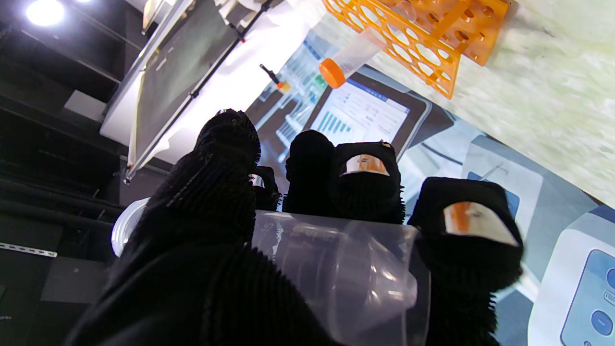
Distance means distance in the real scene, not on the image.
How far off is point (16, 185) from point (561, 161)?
3487mm

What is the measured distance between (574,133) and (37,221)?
3.400 meters

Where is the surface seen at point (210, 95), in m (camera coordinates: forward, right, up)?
(1.382, -0.496, 0.404)

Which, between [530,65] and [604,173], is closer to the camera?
[530,65]

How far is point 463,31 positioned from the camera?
25.4 cm

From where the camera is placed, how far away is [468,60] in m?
0.305

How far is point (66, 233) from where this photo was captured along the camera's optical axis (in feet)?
8.051

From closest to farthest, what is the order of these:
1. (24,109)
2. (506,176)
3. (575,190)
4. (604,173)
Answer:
(604,173)
(575,190)
(506,176)
(24,109)

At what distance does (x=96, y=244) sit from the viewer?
2.621 meters

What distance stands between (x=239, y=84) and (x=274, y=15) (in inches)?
14.59

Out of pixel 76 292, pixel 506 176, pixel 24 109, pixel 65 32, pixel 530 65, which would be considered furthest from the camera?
pixel 65 32

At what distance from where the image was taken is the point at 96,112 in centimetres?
336.2

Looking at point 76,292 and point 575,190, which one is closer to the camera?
point 575,190

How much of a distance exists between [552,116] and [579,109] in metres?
0.041

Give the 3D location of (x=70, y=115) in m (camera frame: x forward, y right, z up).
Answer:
(3.063, -2.772, 0.675)

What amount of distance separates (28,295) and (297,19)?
2.799 m

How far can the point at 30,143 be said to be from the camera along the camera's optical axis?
9.109 ft

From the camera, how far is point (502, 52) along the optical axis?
0.245 metres

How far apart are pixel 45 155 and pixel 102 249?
1.332 metres

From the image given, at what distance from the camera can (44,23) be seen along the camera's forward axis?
2.999 m

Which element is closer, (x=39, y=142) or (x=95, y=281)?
(x=95, y=281)

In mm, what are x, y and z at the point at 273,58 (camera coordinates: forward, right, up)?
(1113, -132, 481)

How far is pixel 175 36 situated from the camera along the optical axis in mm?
2241
